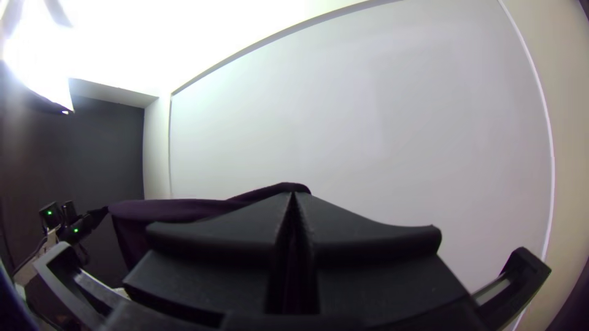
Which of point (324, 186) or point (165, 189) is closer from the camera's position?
point (324, 186)

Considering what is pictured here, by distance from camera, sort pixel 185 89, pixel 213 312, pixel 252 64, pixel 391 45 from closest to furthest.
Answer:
pixel 213 312 → pixel 391 45 → pixel 252 64 → pixel 185 89

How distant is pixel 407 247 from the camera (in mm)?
37

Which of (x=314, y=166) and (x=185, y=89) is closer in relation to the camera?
(x=314, y=166)

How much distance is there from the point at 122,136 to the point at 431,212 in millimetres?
2035

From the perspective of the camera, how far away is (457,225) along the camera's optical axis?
1.506ft

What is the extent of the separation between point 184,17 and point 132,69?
595 millimetres

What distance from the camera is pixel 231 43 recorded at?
987 mm

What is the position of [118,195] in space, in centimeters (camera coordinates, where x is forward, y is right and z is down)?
(120.0, -140.8, 44.3)

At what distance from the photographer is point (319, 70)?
73.3 centimetres

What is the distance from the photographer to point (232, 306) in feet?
0.086

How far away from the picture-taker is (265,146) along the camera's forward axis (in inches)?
31.81

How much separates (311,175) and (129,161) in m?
1.568

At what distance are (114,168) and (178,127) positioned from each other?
806 mm

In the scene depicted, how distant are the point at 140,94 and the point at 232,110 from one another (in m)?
1.036

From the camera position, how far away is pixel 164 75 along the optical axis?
1.381 meters

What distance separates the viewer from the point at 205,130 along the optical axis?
3.292 ft

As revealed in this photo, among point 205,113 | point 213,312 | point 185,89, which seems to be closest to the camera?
point 213,312

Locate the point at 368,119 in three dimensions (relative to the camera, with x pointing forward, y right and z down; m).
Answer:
(0.633, 0.230, -0.065)

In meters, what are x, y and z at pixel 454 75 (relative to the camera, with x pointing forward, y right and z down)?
(0.502, 0.503, -0.205)

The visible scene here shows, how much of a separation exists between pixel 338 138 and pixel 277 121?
247 millimetres

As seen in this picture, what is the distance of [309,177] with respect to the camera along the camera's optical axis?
2.322ft
